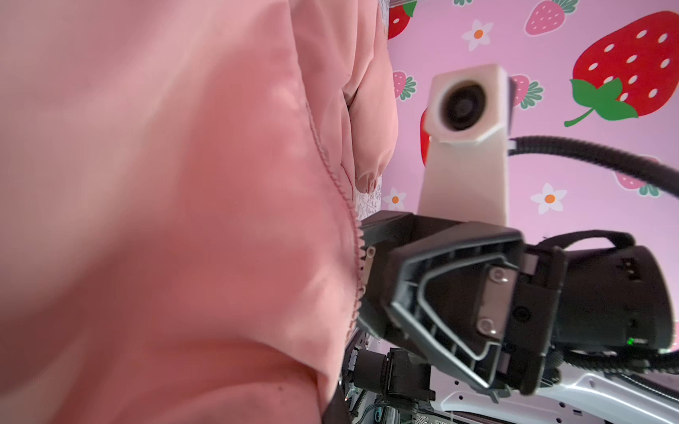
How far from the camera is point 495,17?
2.210 feet

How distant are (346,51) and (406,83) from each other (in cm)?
51.7

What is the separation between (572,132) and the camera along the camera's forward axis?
62.4 cm

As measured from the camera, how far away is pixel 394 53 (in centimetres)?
75.2

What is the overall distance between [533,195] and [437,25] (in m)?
0.447

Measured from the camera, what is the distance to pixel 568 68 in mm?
628

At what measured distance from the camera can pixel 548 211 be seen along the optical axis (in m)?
0.639

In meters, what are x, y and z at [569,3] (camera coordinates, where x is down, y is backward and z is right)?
(-0.398, -0.628, 0.469)

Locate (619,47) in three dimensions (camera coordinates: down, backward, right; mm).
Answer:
(-299, -601, 546)

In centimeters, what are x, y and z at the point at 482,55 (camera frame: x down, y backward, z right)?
(-33.6, -68.2, 32.9)

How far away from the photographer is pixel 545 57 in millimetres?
641

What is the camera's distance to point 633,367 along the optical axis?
0.444 ft

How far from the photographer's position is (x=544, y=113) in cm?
64.1

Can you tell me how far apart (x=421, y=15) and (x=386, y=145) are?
51.9 cm

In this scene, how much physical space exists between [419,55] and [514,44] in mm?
202

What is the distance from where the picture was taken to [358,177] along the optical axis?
0.398m

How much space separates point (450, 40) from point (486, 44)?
0.270ft
